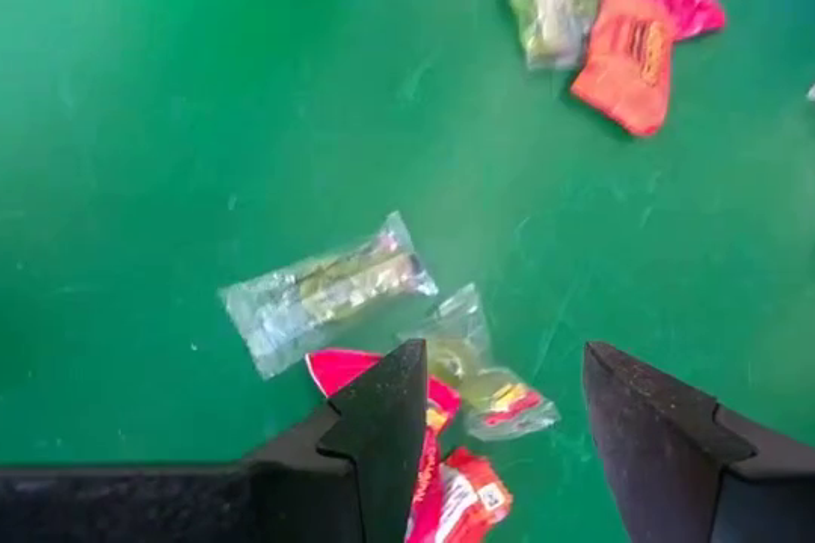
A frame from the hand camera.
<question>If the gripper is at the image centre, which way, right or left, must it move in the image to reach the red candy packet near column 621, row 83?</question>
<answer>right</answer>
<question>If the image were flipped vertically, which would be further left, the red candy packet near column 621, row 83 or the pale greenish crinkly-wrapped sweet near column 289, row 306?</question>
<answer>the pale greenish crinkly-wrapped sweet</answer>
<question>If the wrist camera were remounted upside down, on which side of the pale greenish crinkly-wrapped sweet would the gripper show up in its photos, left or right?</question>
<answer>left</answer>
